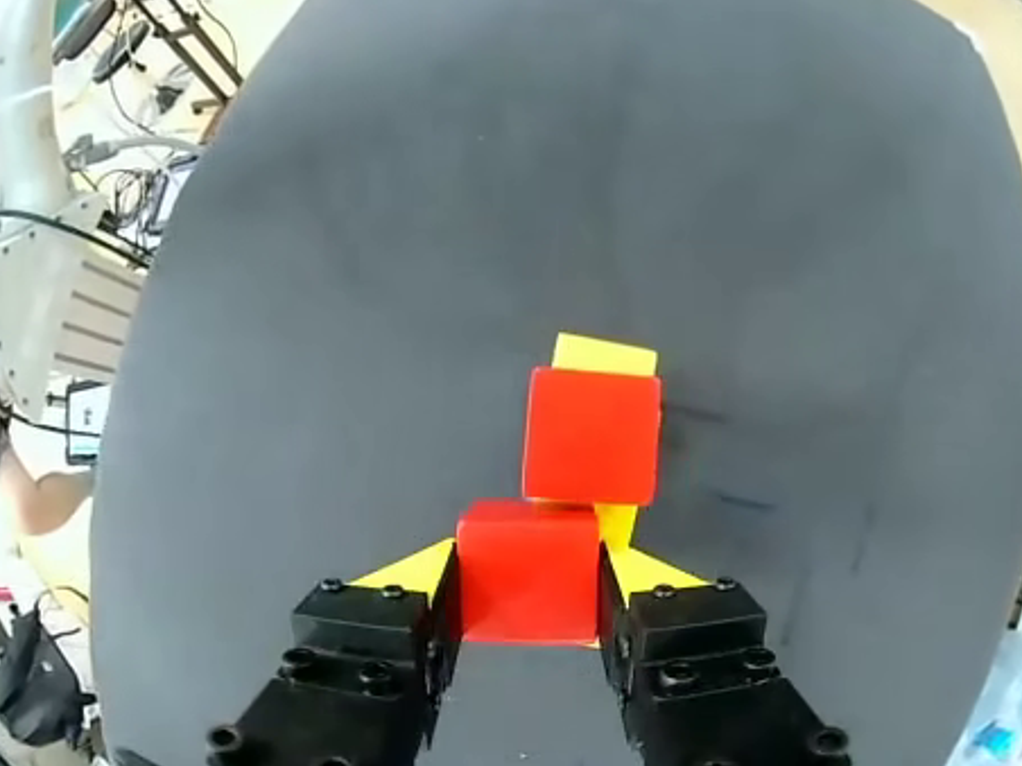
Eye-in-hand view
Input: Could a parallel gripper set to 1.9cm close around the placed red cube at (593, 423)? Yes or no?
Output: no
